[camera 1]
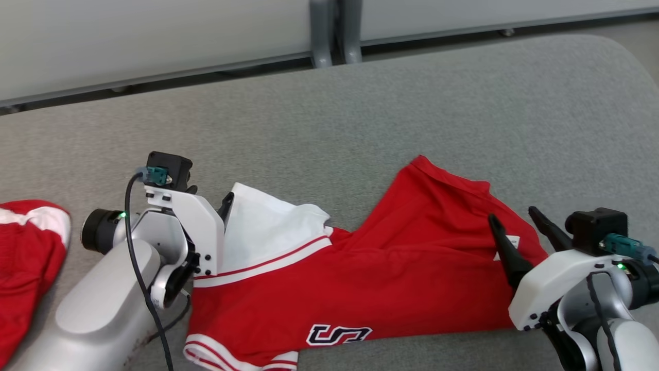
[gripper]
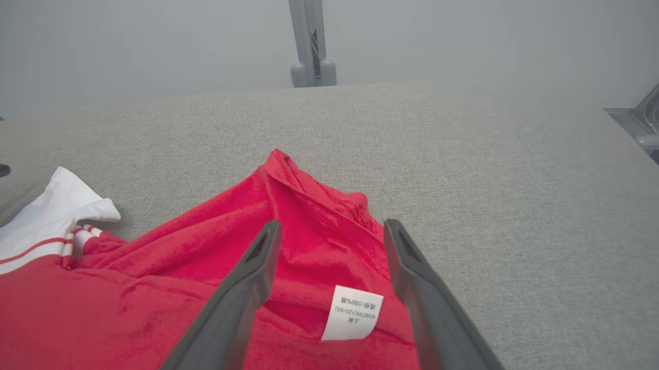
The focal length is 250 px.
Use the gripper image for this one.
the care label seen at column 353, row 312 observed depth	5.3 inches
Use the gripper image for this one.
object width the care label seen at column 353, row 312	1.0 inches
